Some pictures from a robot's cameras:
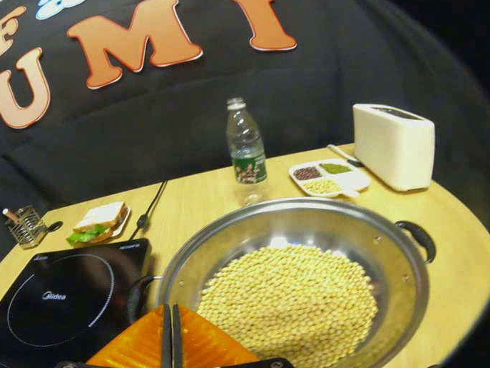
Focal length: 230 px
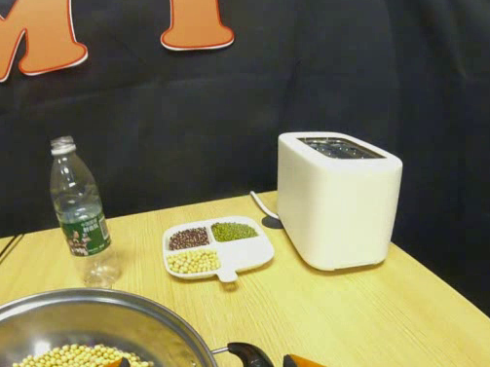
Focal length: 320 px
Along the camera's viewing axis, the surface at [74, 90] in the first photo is 0.505m out.
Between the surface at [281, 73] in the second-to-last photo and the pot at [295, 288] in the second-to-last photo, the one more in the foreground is the pot at [295, 288] in the second-to-last photo.
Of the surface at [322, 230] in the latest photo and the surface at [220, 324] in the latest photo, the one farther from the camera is the surface at [322, 230] in the latest photo.
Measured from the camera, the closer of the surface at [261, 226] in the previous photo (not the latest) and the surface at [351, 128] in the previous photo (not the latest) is the surface at [261, 226] in the previous photo (not the latest).
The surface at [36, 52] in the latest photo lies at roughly 0.492m from the camera.
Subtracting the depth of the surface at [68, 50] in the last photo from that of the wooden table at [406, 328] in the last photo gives -0.253m.
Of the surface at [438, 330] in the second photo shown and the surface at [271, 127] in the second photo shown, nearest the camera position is the surface at [438, 330] in the second photo shown.
